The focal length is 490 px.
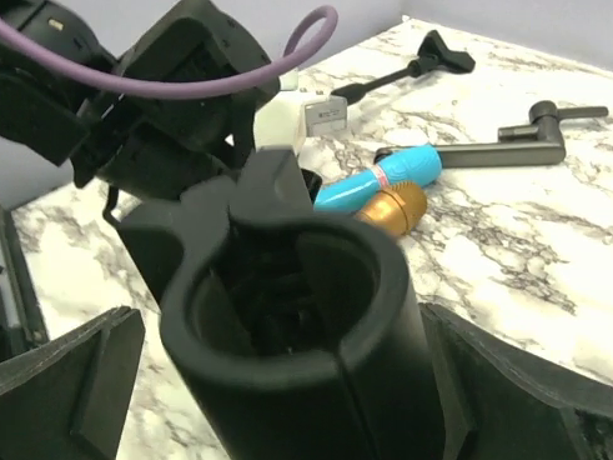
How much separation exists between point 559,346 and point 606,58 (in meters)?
0.447

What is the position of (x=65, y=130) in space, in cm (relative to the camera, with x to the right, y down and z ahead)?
(-13.1, -5.4, 26.4)

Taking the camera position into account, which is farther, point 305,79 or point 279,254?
point 305,79

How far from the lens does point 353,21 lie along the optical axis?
2.820ft

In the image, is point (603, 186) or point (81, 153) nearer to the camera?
point (81, 153)

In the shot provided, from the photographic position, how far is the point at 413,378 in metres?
0.075

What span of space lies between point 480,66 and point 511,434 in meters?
0.696

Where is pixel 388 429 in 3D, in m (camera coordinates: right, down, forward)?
(0.013, 0.030, 0.073)

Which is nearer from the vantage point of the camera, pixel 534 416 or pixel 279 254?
pixel 534 416

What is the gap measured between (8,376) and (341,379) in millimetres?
67

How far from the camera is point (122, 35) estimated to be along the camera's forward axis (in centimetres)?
66.6

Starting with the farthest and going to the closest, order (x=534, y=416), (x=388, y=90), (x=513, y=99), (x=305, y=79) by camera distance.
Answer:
(x=305, y=79), (x=388, y=90), (x=513, y=99), (x=534, y=416)

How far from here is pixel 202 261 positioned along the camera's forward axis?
0.318 feet

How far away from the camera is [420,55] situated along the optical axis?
700 mm

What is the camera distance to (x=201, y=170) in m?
0.314

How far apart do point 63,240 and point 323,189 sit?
32.1 centimetres

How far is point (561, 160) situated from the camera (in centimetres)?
51.3

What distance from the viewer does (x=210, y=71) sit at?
26.3cm

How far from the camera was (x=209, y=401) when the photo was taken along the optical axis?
0.072 m

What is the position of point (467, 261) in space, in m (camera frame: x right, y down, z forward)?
(0.146, 0.029, 0.445)

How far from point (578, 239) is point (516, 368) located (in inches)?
15.95

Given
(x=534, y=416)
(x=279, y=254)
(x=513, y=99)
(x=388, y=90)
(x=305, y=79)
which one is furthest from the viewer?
(x=305, y=79)

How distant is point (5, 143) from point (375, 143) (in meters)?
0.493
